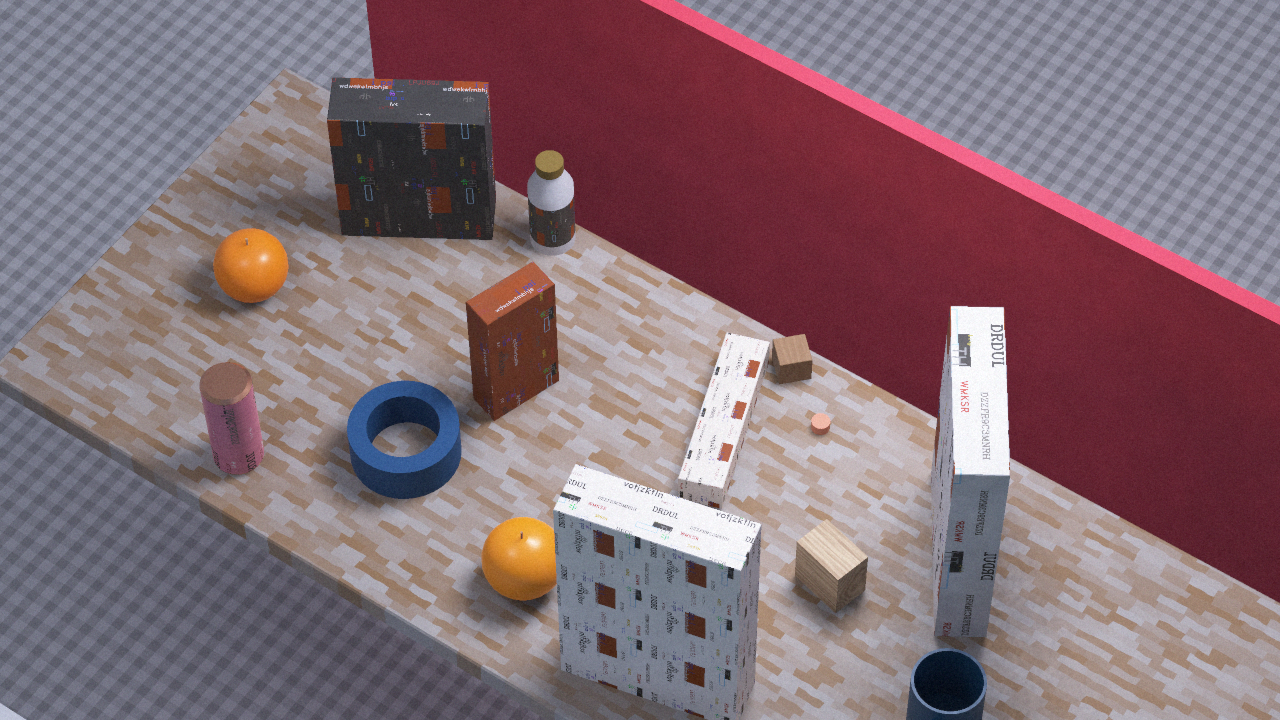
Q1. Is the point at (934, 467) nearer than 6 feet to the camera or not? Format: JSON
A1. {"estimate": false}

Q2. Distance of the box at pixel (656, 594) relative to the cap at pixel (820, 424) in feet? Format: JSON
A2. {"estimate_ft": 1.4}

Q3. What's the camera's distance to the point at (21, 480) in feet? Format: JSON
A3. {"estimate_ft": 14.2}

